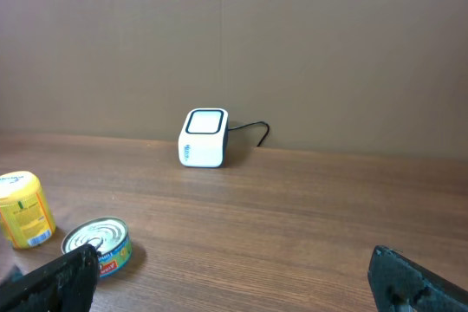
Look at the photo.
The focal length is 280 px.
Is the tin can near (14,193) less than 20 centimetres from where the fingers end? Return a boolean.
False
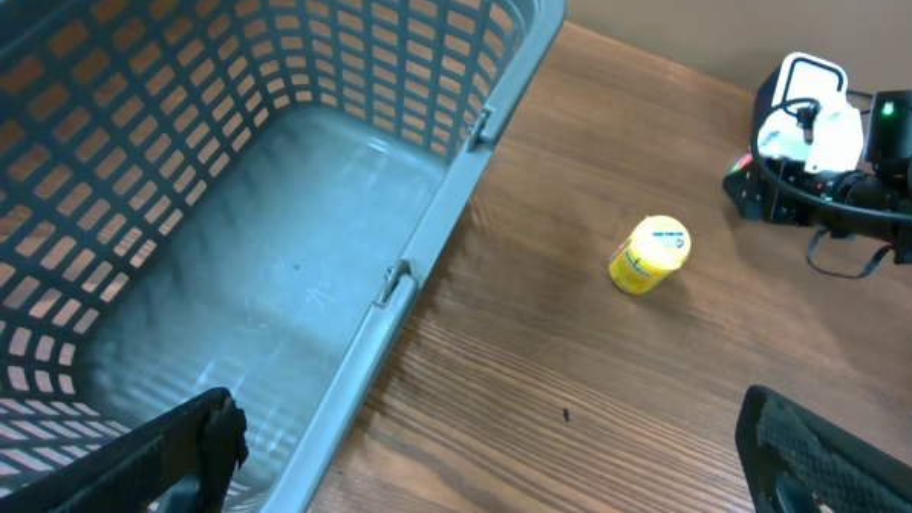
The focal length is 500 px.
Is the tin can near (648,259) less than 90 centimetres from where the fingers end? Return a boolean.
True
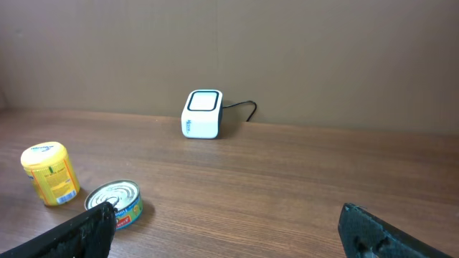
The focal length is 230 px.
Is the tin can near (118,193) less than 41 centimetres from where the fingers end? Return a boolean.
True
